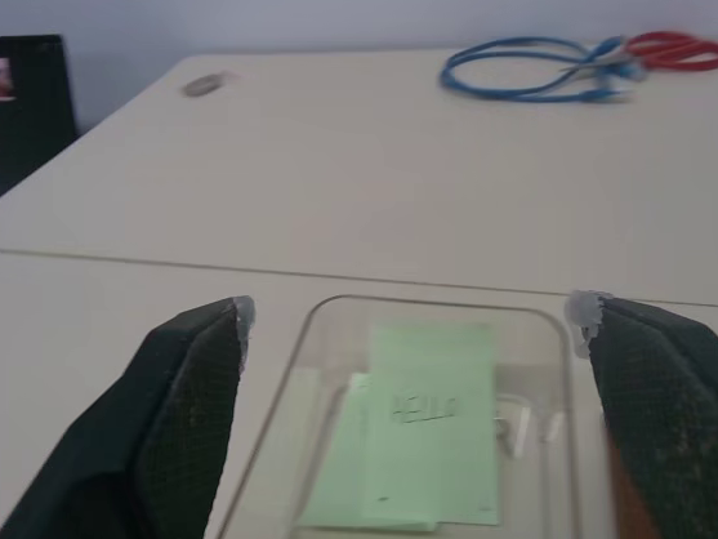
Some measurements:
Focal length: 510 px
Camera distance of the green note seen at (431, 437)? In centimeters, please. 21.1 cm
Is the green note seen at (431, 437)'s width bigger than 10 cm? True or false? false
